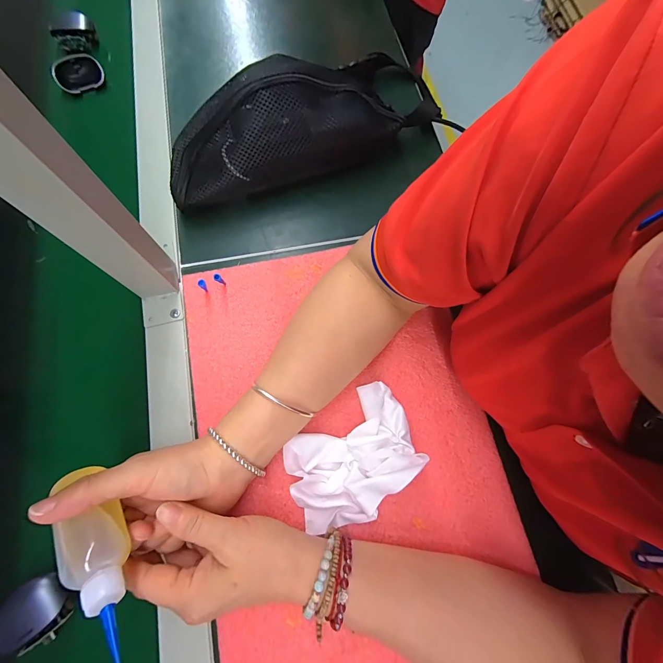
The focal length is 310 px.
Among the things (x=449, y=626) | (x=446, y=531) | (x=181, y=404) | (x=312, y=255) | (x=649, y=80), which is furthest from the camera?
(x=312, y=255)

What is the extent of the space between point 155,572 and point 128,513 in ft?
0.162

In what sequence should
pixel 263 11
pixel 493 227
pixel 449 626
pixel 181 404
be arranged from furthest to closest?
pixel 263 11 > pixel 181 404 > pixel 449 626 > pixel 493 227

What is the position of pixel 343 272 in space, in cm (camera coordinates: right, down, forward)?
(1.0, -5.2, 27.6)

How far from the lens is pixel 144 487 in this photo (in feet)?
0.693

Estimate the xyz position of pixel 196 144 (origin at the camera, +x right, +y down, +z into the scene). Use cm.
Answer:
(-14.3, -19.7, 33.2)

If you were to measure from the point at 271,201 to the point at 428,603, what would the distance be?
0.398m

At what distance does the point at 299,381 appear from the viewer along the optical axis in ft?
0.832

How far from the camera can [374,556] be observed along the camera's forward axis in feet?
0.767

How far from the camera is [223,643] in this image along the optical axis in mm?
247

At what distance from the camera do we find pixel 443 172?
197 mm

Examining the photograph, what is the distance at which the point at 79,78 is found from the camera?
0.410m

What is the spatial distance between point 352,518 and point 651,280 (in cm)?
27.0

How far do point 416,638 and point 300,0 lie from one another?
0.778 m

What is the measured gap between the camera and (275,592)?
0.683ft

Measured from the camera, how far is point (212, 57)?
44.5 centimetres

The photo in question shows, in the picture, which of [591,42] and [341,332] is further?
[341,332]

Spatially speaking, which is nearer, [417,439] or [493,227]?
[493,227]

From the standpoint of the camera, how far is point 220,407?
0.301 meters

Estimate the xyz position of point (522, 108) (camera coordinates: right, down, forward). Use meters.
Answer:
(0.088, -0.103, 0.145)

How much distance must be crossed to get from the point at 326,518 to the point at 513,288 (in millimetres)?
236

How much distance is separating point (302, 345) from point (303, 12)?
0.559m

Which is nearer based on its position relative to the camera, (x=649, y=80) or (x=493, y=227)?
(x=649, y=80)
